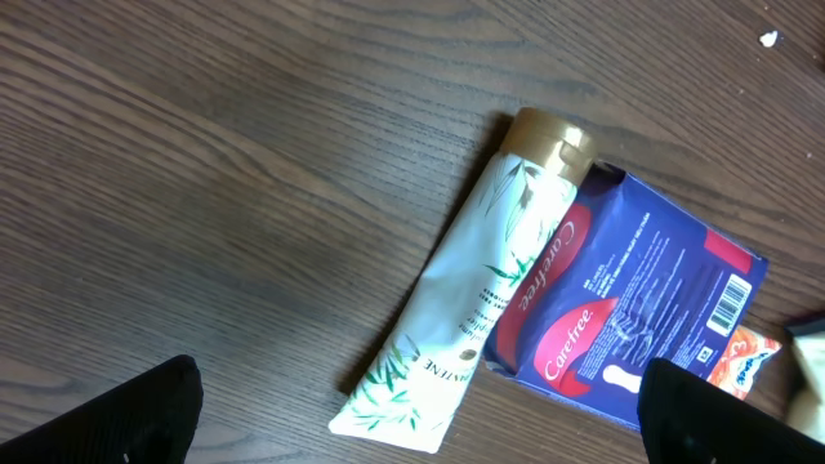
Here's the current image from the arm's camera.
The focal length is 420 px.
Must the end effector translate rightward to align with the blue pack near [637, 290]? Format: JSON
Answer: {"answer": true}
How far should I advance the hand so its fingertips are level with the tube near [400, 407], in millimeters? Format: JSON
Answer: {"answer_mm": 97}
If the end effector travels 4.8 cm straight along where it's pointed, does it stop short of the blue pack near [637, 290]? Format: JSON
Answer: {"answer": true}
